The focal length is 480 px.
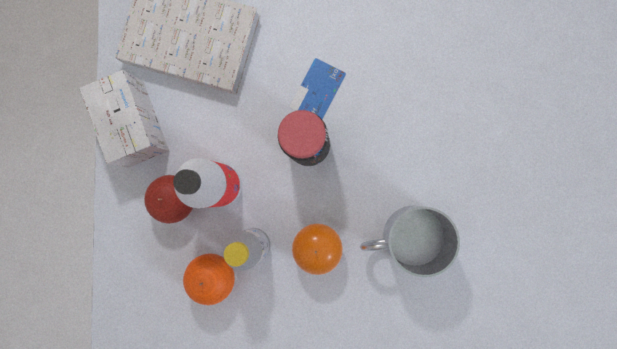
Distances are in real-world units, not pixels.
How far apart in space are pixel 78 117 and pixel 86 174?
0.195m

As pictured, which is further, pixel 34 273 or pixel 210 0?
pixel 34 273

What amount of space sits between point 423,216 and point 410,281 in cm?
9.9

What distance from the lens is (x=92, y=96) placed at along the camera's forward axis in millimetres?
678

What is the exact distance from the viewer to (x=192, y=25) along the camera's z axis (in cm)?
71.7

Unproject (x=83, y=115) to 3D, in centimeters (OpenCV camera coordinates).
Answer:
(-75.1, -19.8, 159.3)

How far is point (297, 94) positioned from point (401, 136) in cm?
17.0

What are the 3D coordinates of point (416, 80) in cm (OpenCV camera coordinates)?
(16.3, -14.2, 71.8)

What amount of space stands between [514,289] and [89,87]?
2.219ft

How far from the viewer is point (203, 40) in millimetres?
714

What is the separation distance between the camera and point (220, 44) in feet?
2.336

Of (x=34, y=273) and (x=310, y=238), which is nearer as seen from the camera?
(x=310, y=238)

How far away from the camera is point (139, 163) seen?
74.3 centimetres

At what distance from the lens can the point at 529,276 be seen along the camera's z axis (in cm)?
69.3

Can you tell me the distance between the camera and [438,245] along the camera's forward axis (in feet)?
2.299

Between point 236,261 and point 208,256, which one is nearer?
point 236,261

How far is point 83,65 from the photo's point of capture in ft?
5.255
